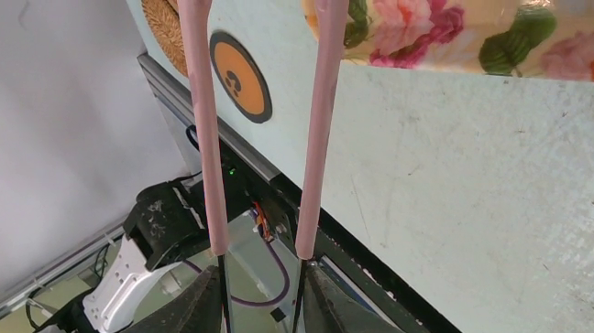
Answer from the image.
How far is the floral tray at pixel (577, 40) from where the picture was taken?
107 millimetres
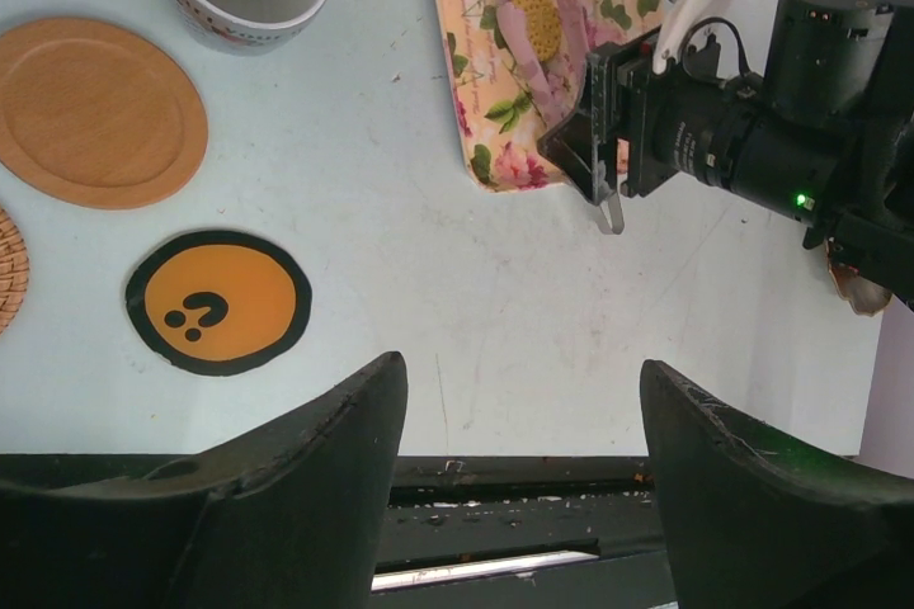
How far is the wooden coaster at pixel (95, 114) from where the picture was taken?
262 millimetres
